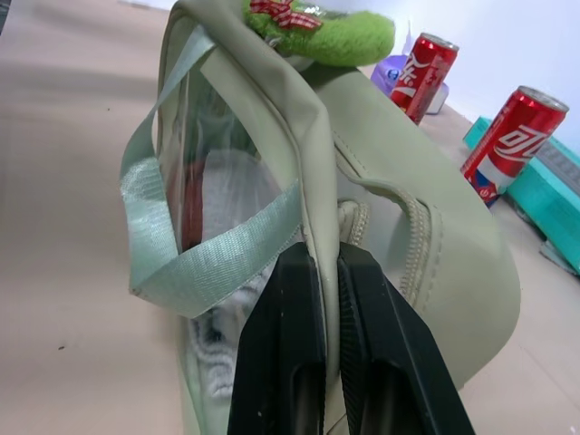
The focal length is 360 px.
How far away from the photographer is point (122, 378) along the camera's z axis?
0.604 feet

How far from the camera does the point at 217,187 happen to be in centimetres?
19.5

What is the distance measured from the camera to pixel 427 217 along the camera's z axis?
3.77 inches

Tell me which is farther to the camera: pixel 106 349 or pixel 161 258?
pixel 106 349

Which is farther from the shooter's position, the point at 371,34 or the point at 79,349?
the point at 79,349

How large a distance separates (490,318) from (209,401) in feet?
0.453

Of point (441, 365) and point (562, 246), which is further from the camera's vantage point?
point (562, 246)

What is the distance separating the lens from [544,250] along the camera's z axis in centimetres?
40.6

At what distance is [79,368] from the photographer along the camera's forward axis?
7.14 inches

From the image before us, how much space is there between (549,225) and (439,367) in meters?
0.450

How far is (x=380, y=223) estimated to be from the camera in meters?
0.104

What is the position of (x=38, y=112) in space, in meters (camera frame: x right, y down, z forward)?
(-0.234, -0.100, 0.335)

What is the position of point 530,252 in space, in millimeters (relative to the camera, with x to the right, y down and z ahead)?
(274, 38, 401)

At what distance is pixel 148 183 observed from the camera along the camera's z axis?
17.7 centimetres

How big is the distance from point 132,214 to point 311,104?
0.319 feet

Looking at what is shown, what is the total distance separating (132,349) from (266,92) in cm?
15.4

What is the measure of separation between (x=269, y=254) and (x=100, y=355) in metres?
0.135

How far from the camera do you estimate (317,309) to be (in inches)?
2.68

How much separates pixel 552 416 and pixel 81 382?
29.5 cm

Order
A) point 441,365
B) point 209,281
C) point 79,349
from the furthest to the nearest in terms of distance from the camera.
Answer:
point 79,349, point 209,281, point 441,365

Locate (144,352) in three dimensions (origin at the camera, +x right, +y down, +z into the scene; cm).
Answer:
(-7.9, 7.4, 19.7)

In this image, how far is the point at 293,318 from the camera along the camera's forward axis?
0.066 m

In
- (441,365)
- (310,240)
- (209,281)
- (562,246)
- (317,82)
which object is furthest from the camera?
(562,246)
